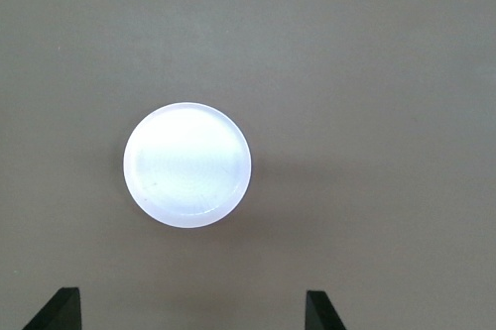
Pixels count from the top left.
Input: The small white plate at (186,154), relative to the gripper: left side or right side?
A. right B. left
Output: B
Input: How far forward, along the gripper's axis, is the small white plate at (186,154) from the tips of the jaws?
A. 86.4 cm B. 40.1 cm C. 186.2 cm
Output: B
